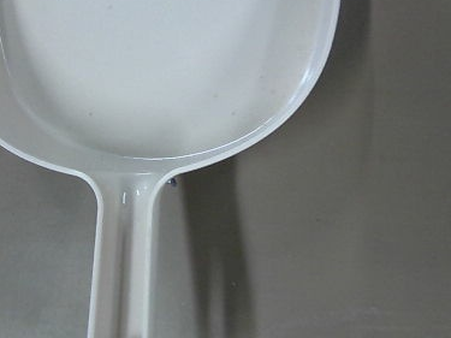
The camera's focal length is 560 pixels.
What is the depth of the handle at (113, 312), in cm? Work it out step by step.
True size ≈ 2.8 cm
Edges: (89, 312), (150, 314)
Size in pixels = √((150 − 89)² + (314 − 312)²) = 61 px
Depth = focal length × true size / size in pixels = 560 × 2.8 / 61 = 25.7 cm
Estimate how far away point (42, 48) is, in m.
0.327
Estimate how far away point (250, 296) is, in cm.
30.3
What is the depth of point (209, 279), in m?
0.306
